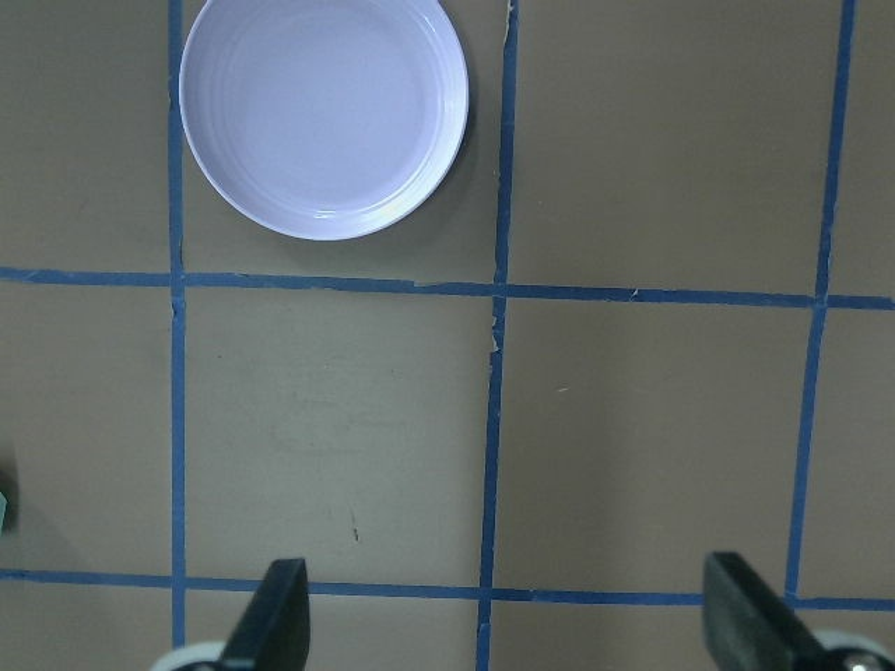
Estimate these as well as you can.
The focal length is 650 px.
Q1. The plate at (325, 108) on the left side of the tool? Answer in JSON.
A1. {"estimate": true}

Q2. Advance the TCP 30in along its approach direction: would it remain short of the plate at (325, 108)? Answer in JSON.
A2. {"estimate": false}

